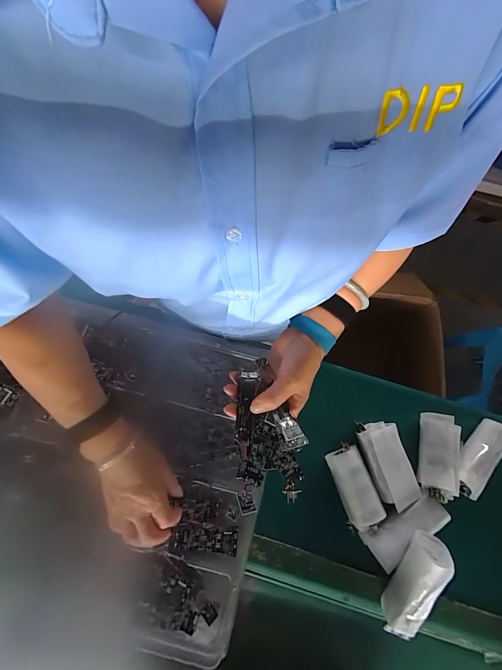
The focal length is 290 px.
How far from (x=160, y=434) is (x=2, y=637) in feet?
1.023

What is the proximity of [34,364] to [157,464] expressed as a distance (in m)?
0.181

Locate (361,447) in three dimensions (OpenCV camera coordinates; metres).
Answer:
(0.182, 0.185, 0.481)

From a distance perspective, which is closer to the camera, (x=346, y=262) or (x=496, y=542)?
(x=346, y=262)

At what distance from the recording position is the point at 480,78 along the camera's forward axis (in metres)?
0.163

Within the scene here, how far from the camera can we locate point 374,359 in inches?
35.39

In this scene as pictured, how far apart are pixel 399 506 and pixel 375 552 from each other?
0.256 feet

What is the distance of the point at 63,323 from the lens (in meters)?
0.317

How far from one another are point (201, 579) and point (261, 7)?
53.7cm

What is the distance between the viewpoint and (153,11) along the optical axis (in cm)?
10.7

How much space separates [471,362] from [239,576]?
4.494 feet

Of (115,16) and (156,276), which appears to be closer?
(115,16)

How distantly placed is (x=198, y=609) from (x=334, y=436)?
1.150ft

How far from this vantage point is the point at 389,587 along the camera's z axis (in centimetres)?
43.5

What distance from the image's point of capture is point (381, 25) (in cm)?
13.8

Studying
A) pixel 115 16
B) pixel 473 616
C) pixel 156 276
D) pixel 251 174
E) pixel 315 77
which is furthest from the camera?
pixel 473 616

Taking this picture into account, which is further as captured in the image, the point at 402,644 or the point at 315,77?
the point at 402,644

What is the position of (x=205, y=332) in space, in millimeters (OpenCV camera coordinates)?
(-73, -3, 476)

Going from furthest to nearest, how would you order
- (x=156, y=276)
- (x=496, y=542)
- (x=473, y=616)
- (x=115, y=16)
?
(x=496, y=542)
(x=473, y=616)
(x=156, y=276)
(x=115, y=16)

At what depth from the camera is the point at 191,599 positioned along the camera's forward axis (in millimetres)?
388

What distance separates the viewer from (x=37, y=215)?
0.197 meters

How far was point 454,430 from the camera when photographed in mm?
478

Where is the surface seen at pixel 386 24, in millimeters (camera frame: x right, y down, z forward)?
(64, -147, 139)
